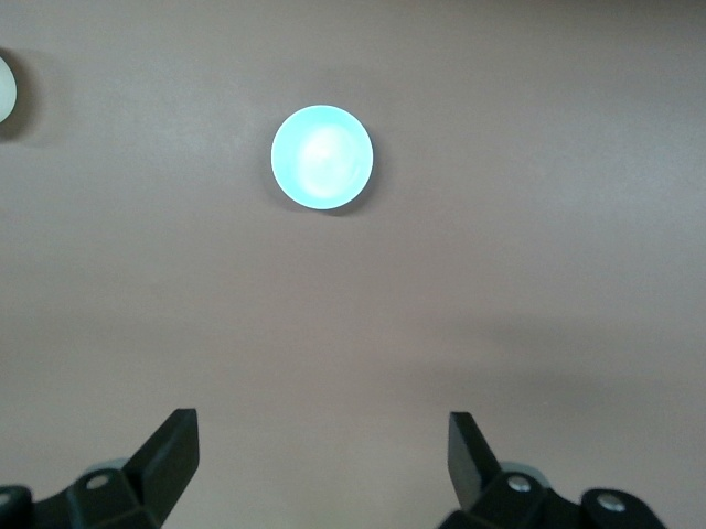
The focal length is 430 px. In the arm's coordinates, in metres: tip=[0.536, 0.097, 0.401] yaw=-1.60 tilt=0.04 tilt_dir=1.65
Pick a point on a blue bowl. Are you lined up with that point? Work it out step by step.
Blue bowl: at (322, 148)
Spot straight below the gripper: (356, 274)
Offset right in the image ≈ -0.040 m
Offset up in the image ≈ 0.162 m
Image right, in the arm's axes = (cos(yaw), sin(yaw)) = (cos(-1.60), sin(-1.60)) = (-0.029, -1.000)
Image up, in the arm's axes = (-sin(yaw), cos(yaw)) = (1.000, -0.029)
Move = offset right × image right + offset up × image up = -0.040 × (-0.029, -1.000) + 0.162 × (1.000, -0.029) = (0.163, 0.035) m
Goal = tip + move = (0.536, 0.097) + (0.163, 0.035) = (0.699, 0.132) m
Length of the move = √(0.163² + 0.035²) = 0.167 m
Lined up (within 0.02 m)? 0.167 ≥ 0.02, so no
